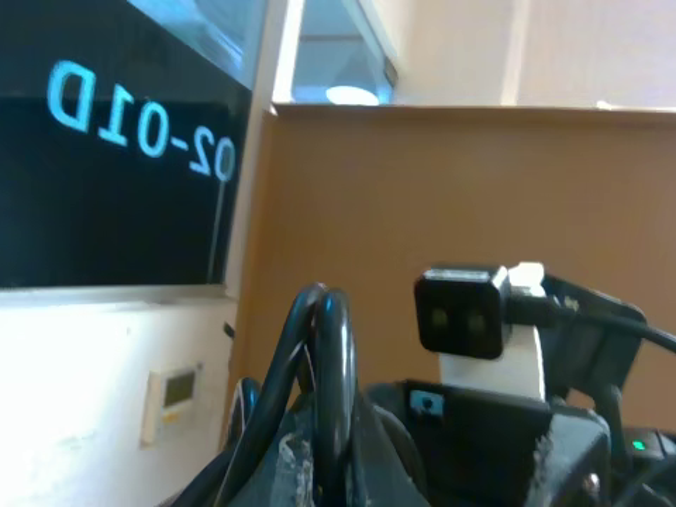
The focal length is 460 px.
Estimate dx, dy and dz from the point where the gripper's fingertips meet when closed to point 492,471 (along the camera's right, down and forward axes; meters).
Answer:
(0.072, 0.068, 0.117)

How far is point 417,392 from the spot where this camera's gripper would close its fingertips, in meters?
0.148

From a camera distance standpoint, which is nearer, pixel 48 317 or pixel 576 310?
pixel 576 310

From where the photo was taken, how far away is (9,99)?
54.6cm

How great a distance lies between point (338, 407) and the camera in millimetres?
76

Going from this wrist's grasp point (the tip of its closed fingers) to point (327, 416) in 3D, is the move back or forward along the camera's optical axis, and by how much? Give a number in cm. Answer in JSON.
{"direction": "back", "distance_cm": 2.0}

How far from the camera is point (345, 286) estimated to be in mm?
898

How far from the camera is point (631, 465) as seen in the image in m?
0.240

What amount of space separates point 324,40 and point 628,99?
1394 mm

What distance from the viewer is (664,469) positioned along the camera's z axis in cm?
23.1

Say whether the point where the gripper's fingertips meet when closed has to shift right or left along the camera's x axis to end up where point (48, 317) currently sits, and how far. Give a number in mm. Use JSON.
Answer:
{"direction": "left", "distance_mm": 371}

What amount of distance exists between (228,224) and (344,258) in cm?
27.4

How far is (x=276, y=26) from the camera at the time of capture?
1.006 meters

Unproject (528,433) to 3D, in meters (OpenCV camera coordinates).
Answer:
(0.086, 0.081, 0.203)

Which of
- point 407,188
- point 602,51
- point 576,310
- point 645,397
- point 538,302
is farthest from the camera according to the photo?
point 602,51

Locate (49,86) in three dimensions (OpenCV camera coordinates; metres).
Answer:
(-0.372, -0.216, 0.589)

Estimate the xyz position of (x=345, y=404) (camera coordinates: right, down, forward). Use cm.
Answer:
(0.1, 2.5, 7.7)

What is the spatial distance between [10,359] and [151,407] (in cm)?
26.9

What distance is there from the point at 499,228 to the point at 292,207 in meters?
0.413

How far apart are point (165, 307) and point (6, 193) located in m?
0.305

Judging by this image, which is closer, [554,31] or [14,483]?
[14,483]

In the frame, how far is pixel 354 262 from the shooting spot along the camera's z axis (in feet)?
2.927

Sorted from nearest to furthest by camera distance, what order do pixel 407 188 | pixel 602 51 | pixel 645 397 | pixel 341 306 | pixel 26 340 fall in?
pixel 341 306
pixel 26 340
pixel 645 397
pixel 407 188
pixel 602 51

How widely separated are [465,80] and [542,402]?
2.042m

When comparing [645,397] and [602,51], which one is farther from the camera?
[602,51]

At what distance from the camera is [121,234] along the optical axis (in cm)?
73.1

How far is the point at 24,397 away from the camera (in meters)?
0.566
